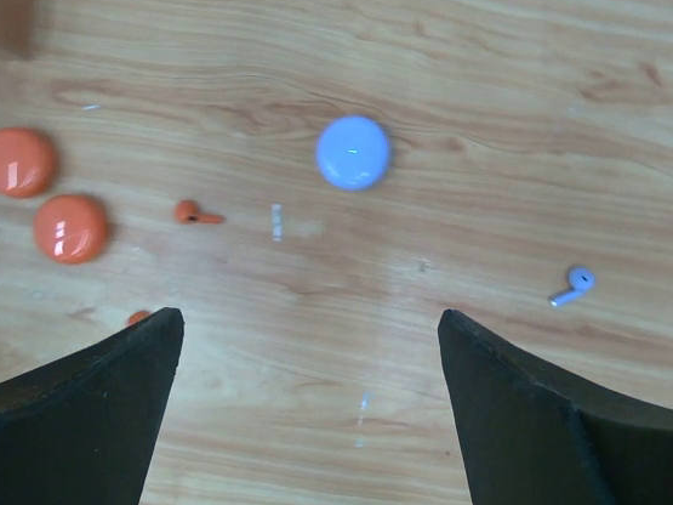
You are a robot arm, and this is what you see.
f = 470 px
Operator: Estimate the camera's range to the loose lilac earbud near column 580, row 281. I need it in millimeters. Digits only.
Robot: 325
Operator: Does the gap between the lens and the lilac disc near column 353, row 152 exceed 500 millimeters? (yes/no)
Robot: no
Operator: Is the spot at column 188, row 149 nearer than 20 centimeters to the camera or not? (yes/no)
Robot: no
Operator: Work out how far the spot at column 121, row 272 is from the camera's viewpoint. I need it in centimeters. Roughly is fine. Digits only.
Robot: 34
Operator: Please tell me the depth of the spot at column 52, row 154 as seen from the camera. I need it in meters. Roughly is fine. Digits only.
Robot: 0.33
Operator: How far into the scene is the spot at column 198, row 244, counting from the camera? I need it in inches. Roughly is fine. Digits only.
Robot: 13
